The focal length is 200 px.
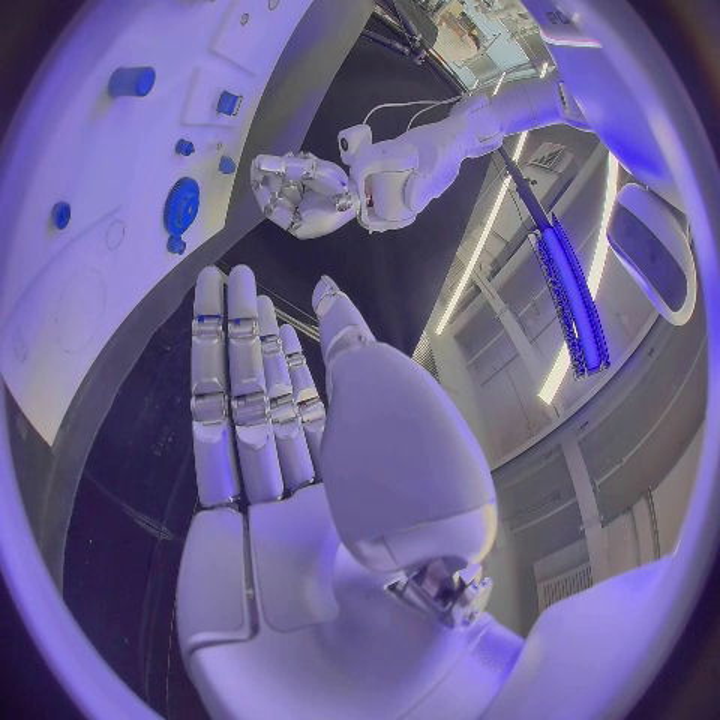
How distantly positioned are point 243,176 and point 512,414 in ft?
9.914

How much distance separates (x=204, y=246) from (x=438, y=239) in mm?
1354

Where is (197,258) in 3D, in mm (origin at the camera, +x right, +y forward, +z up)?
(-290, 296, 151)

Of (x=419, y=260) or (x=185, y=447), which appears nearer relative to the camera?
(x=185, y=447)

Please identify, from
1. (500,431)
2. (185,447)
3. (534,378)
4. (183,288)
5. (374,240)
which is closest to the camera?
(183,288)

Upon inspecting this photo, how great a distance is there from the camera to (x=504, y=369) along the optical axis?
92.08 inches

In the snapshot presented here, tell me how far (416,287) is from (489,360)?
201.3 cm

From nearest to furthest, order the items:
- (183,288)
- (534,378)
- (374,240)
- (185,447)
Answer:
(183,288)
(185,447)
(374,240)
(534,378)

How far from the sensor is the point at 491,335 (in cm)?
253.1

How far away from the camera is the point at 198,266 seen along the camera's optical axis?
0.315m

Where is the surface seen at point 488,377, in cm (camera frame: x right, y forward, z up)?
(194.8, 252.1, -20.3)

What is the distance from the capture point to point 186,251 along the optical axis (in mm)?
245

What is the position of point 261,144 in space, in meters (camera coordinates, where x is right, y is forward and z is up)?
(-0.186, 0.302, 0.355)

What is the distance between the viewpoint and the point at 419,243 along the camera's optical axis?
1205 millimetres

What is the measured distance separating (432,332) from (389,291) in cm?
158.8

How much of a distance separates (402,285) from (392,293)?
85 mm

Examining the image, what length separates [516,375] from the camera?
7.087 feet

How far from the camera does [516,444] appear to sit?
6.294 feet

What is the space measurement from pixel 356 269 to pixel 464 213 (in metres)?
0.875

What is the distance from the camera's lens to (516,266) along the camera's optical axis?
2.310m

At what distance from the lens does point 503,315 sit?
2.026 m

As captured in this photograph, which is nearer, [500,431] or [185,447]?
[185,447]

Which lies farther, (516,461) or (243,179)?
(516,461)
